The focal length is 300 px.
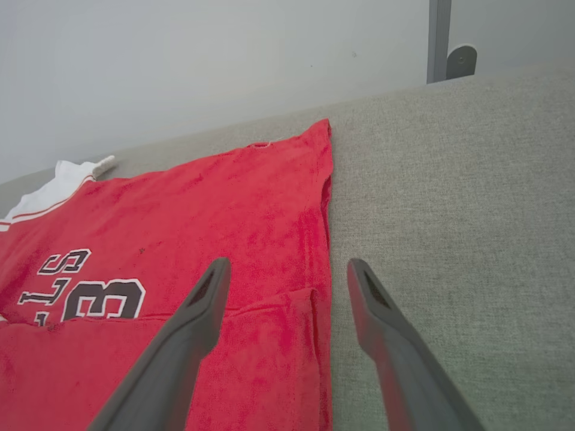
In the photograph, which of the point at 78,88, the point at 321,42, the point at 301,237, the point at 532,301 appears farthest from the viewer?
the point at 78,88

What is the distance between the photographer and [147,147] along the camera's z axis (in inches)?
15.30

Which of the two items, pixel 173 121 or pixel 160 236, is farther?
pixel 173 121

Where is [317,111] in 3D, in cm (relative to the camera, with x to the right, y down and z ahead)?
(3.2, -11.1, 31.5)

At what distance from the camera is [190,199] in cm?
27.5

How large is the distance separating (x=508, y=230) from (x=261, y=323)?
160mm

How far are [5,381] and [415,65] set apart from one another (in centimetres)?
58.0

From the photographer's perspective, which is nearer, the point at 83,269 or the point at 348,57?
the point at 83,269

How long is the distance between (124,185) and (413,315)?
30.4cm

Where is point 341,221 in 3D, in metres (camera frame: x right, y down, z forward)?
(0.039, 0.004, 0.215)

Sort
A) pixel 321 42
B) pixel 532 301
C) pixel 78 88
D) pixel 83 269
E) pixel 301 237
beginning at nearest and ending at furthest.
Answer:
pixel 532 301, pixel 301 237, pixel 83 269, pixel 321 42, pixel 78 88

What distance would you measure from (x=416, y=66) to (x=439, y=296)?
1.286 ft

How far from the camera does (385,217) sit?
0.206 meters

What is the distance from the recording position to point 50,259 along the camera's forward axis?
0.297 meters

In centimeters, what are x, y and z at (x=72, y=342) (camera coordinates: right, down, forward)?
(-16.4, 9.7, 22.1)

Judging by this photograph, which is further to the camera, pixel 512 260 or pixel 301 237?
pixel 301 237

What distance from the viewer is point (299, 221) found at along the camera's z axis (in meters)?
0.219

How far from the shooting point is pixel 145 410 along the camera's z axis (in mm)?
58

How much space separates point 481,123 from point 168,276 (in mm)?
276

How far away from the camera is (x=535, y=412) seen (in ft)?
0.424

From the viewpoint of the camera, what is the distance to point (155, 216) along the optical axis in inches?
10.87

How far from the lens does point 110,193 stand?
322 mm

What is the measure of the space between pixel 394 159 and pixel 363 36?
26.7cm
